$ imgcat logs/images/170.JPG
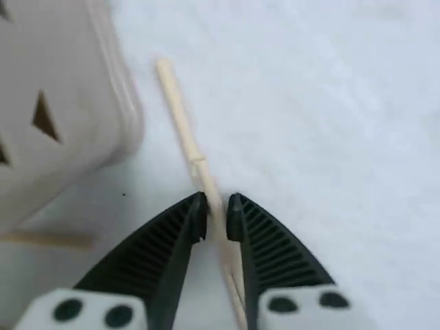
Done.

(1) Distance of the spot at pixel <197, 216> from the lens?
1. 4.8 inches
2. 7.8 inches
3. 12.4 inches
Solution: 1
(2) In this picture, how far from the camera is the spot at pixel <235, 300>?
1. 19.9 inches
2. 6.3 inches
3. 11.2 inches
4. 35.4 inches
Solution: 2
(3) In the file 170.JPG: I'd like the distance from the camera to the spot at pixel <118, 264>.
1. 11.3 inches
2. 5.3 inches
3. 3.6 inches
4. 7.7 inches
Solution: 3
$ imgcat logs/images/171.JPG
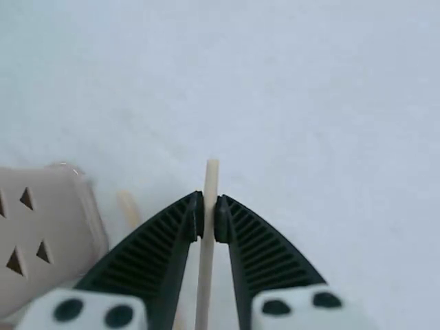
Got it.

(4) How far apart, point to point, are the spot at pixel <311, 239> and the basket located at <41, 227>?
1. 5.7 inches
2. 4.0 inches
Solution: 1
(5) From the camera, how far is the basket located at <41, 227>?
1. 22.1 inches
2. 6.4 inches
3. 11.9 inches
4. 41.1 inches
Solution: 2
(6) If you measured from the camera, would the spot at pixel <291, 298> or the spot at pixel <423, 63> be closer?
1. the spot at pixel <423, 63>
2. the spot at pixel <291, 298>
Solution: 2
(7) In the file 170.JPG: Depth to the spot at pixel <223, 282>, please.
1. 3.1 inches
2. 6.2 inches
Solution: 2
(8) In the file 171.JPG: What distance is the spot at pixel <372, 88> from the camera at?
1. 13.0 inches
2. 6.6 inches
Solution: 2
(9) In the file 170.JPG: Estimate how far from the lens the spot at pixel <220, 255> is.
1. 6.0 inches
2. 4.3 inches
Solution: 1
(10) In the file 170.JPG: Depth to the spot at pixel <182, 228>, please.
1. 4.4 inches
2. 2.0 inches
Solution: 1
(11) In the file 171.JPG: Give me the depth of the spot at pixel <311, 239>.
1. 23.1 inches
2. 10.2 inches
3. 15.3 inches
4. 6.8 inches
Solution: 4
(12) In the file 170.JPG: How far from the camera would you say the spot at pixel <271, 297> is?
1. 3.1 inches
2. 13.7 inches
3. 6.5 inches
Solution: 1
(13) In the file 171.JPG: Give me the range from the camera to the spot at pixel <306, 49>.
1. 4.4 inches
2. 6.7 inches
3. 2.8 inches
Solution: 2
